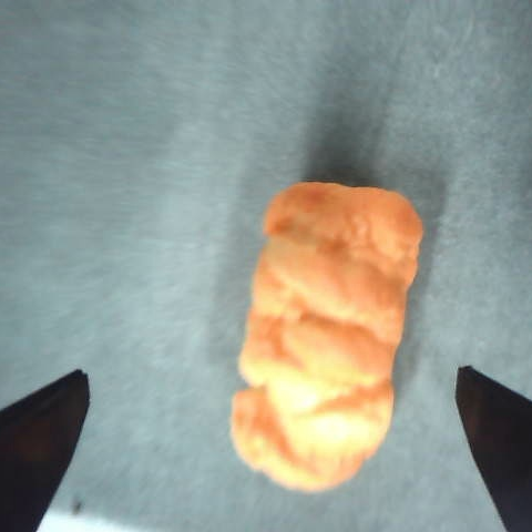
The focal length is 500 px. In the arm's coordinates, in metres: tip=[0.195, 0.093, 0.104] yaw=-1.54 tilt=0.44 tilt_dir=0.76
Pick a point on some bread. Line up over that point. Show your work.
Bread: at (323, 334)
Where the gripper would land: (312, 350)
Gap right in the image ≈ 0.003 m
Gap up in the image ≈ 0.006 m
Image right, in the arm's axes = (cos(yaw), sin(yaw)) = (cos(-1.54), sin(-1.54)) = (0.031, -1.000)
Image up, in the arm's axes = (-sin(yaw), cos(yaw)) = (1.000, 0.031)
Move = gap right · image right + gap up · image up = 0.003 · (0.031, -1.000) + 0.006 · (1.000, 0.031) = (0.006, -0.003) m
Target = tip + move = (0.195, 0.093) + (0.006, -0.003) = (0.201, 0.090) m
Length of the move = √(0.006² + (-0.003)²) = 0.007 m
Lined up before the move (within 0.02 m)? 0.007 < 0.02, so yes
